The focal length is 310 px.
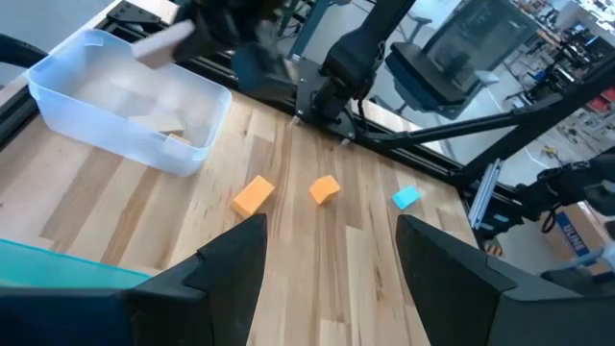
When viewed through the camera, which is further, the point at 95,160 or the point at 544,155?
the point at 544,155

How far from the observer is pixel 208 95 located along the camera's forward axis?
1.450 ft

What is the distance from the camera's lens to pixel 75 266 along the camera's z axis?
0.224 meters

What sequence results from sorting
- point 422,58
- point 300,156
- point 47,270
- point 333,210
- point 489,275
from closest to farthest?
point 489,275 → point 47,270 → point 333,210 → point 300,156 → point 422,58

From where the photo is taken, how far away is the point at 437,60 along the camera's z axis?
2290 mm

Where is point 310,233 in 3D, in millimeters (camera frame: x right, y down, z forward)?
(2, 79, 429)

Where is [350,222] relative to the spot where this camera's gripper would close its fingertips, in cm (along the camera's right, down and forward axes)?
(5.2, 5.2, 36.9)

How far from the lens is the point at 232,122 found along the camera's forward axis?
0.484 metres

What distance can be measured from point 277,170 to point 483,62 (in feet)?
6.876

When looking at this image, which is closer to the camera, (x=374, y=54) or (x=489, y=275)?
(x=489, y=275)

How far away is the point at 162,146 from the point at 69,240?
124 mm

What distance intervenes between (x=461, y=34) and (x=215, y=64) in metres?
2.216

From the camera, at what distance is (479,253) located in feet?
0.248

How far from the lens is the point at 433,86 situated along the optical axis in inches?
76.01

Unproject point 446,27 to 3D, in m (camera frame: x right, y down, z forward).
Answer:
(0.996, -1.080, 2.248)

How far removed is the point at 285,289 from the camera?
36.0 centimetres

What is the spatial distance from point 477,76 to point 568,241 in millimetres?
1556

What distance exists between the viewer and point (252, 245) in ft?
0.277

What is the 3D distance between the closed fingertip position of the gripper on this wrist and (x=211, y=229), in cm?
28.4

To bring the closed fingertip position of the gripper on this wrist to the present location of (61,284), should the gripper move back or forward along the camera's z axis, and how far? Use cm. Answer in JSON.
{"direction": "forward", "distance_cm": 13.7}

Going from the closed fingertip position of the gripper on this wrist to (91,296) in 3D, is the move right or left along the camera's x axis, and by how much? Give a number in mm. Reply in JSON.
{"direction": "left", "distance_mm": 35}

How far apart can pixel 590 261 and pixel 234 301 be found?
1.791 m

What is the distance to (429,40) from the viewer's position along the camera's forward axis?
231.8cm

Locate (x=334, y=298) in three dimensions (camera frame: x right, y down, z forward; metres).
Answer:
(0.032, 0.152, 0.385)

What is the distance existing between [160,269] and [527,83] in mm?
4256

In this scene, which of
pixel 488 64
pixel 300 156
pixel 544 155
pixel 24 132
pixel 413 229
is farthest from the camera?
pixel 544 155

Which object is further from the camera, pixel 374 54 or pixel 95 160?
pixel 374 54
